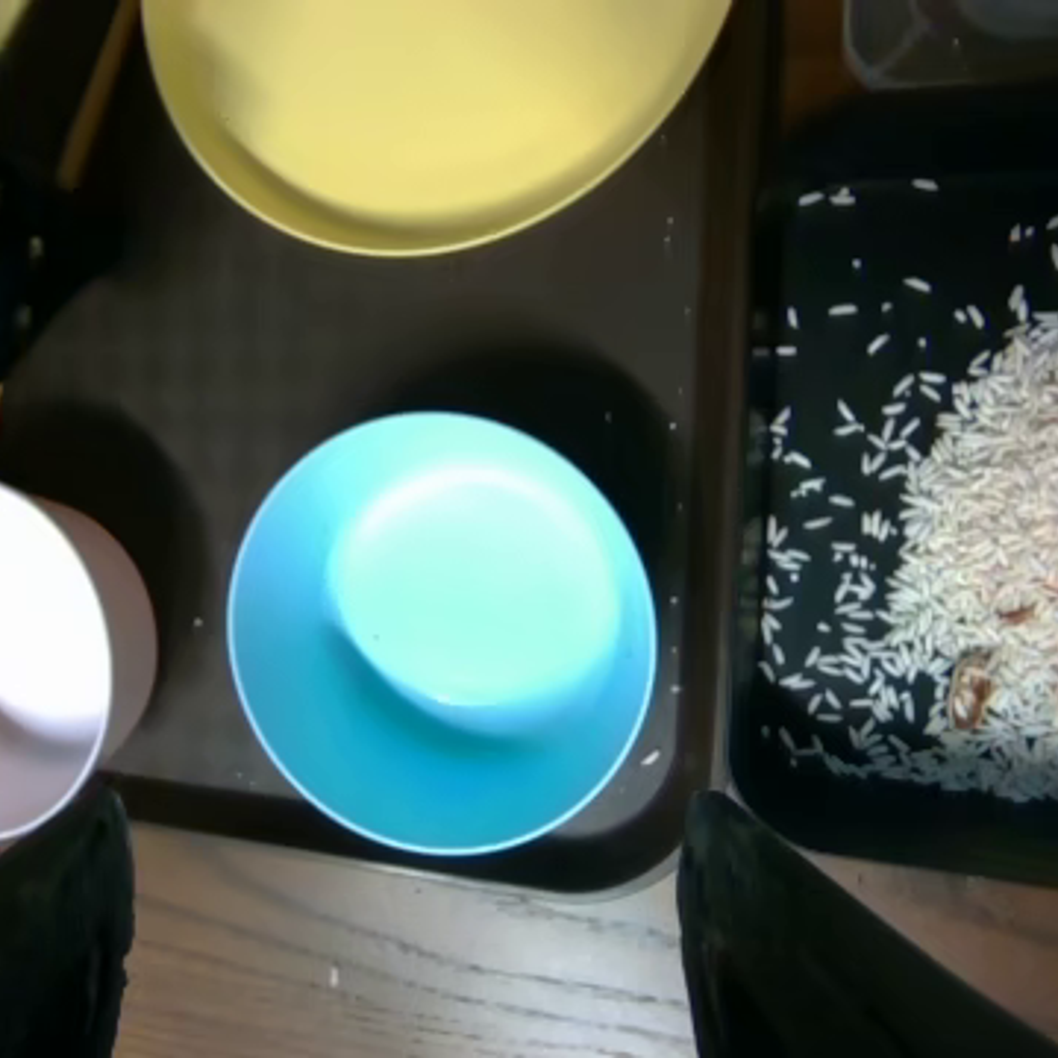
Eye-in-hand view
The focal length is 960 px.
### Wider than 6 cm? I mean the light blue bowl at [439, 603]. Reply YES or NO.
YES

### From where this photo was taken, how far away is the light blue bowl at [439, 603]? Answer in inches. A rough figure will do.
12 in

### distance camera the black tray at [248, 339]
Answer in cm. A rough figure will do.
32 cm

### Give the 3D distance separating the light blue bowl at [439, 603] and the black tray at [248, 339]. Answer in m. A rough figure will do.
0.11 m

